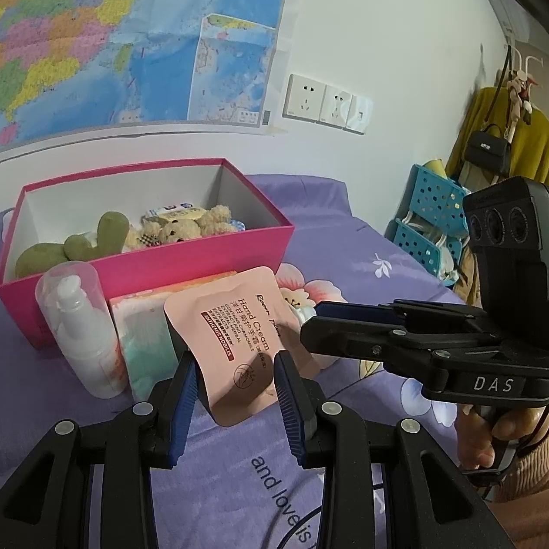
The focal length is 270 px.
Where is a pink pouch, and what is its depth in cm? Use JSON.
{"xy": [234, 321], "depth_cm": 13.3}
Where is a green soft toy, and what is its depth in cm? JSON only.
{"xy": [41, 257], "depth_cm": 18.7}
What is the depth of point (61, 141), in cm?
27.5
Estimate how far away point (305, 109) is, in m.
0.41
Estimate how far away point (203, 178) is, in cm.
36.5
